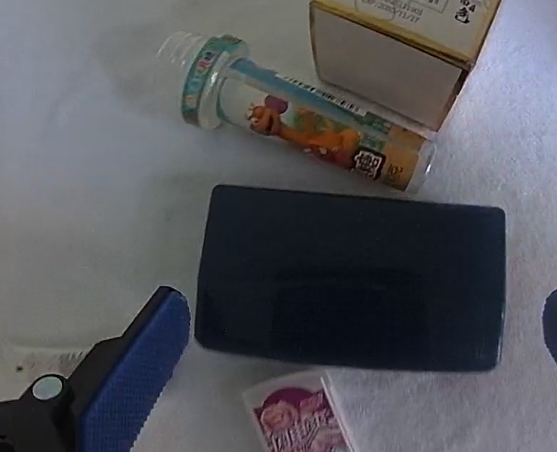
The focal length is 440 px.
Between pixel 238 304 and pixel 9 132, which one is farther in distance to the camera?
pixel 9 132

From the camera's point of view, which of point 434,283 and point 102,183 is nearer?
point 434,283

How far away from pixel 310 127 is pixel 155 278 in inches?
2.84

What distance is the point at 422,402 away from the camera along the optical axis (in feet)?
0.405

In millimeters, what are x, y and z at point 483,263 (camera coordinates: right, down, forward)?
(56, 11, 113)

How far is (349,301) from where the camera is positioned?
0.117 m

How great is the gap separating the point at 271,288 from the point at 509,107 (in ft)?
0.323

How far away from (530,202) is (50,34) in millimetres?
212

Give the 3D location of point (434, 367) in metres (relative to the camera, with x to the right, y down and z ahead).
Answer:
(0.041, 0.039, 0.111)

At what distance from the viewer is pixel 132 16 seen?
0.168 m

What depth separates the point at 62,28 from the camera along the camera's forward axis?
173 mm

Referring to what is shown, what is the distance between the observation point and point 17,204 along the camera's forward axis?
16.2 centimetres

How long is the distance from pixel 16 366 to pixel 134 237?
7.6 cm

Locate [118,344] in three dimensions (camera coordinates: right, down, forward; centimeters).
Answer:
(-3.7, 2.7, 9.3)

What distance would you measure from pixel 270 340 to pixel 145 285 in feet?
0.171

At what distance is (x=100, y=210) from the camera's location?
0.510 feet

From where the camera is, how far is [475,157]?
13.1 cm

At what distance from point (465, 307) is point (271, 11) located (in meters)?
0.127

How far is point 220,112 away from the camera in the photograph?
0.143 m

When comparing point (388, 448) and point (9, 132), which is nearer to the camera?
point (388, 448)

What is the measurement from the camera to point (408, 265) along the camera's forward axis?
116 mm
